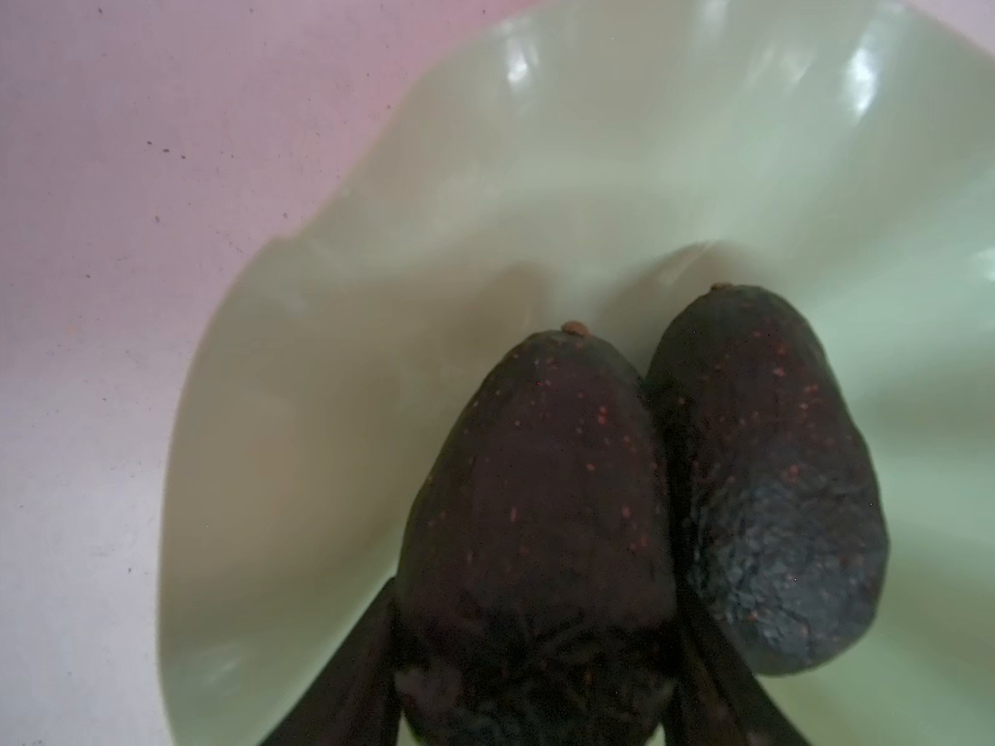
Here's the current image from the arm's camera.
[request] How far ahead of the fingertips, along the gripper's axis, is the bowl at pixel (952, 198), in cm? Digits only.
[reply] 3.5
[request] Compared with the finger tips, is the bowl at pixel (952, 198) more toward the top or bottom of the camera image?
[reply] top
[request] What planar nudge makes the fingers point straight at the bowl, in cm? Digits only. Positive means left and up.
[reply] (-9.6, 7.8)
